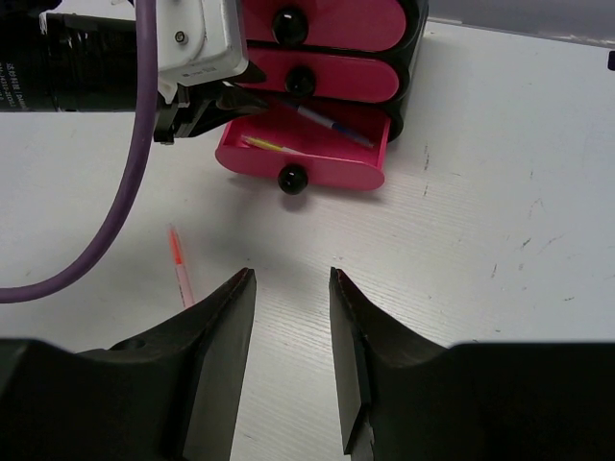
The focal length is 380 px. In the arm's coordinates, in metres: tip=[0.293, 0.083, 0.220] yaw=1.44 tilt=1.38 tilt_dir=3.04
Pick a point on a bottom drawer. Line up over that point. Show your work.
Bottom drawer: at (330, 158)
Where the gripper would land: (330, 364)
Offset right in the picture: about 0.008 m
Offset up in the picture: about 0.177 m
Picture right, in the arm's axes = (cos(yaw), sin(yaw)) = (cos(1.44), sin(1.44)) = (0.130, 0.991)
Picture up, in the arm's axes = (-sin(yaw), cos(yaw)) = (-0.991, 0.130)
Move = offset right * picture right + offset up * picture up = 0.008 * (0.130, 0.991) + 0.177 * (-0.991, 0.130) = (-0.174, 0.031) m
Target = tip + move = (0.293, 0.083) + (-0.174, 0.031) = (0.119, 0.114) m
Distance to move = sqrt((-0.174)^2 + 0.031^2) = 0.177 m
Lined up before the move (within 0.02 m)? 0.177 >= 0.02, so no
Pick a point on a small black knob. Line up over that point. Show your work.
Small black knob: at (289, 28)
Where the gripper would land: (330, 364)
Offset right in the picture: about -0.015 m
Offset up in the picture: about 0.229 m
Picture right, in the arm's axes = (cos(yaw), sin(yaw)) = (cos(1.44), sin(1.44)) = (0.130, 0.991)
Picture up, in the arm's axes = (-sin(yaw), cos(yaw)) = (-0.991, 0.130)
Move = offset right * picture right + offset up * picture up = -0.015 * (0.130, 0.991) + 0.229 * (-0.991, 0.130) = (-0.229, 0.015) m
Target = tip + move = (0.293, 0.083) + (-0.229, 0.015) = (0.064, 0.098) m
Distance to move = sqrt((-0.229)^2 + 0.015^2) = 0.229 m
Lined up before the move (within 0.02 m)? 0.229 >= 0.02, so no
